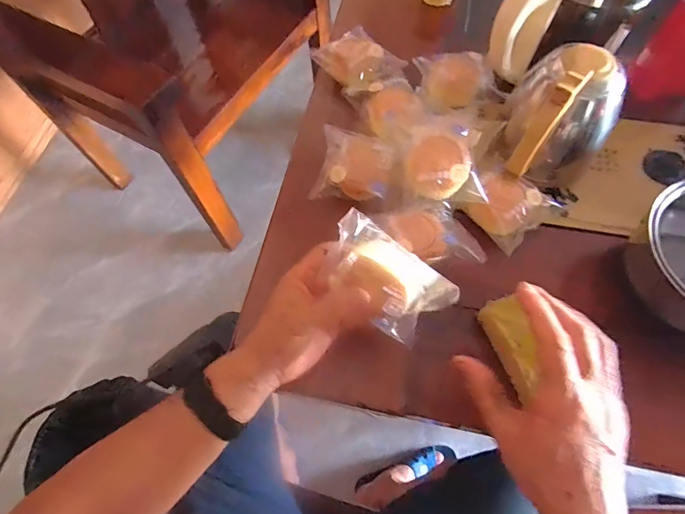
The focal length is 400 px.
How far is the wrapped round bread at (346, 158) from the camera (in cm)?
50.0
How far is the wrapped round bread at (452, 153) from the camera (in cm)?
46.2
